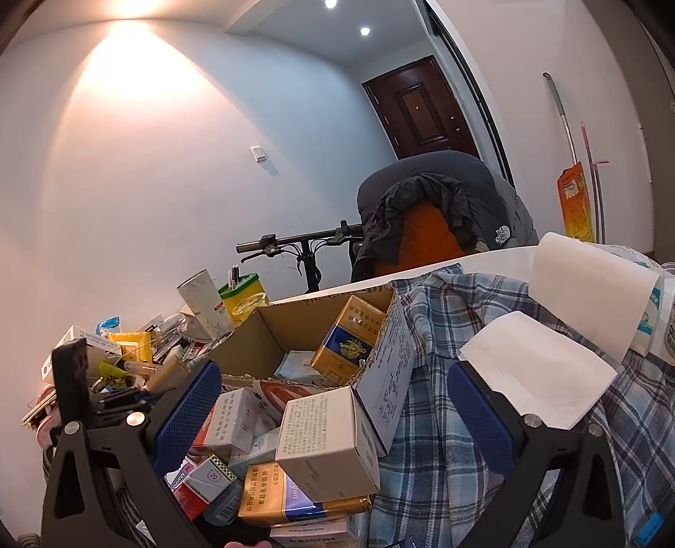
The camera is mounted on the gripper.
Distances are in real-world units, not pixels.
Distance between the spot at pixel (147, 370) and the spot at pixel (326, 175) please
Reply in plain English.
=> The distance separating the spot at pixel (147, 370) and the spot at pixel (326, 175) is roughly 1.78 metres.
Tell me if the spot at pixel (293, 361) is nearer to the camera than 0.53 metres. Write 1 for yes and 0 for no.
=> 1
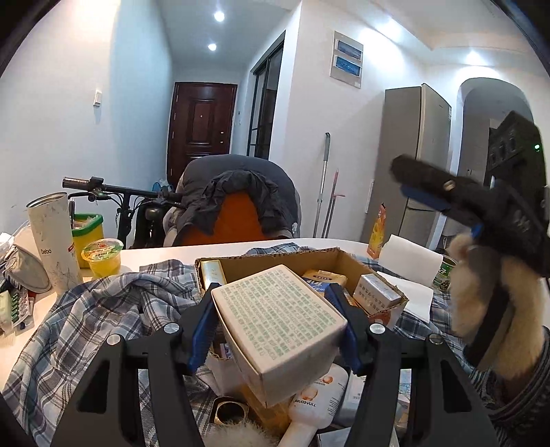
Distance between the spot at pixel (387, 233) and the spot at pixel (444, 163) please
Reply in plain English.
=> The distance separating the spot at pixel (387, 233) and the spot at pixel (444, 163) is roughly 0.93 metres.
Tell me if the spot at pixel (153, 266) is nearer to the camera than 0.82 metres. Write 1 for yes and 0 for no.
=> 1
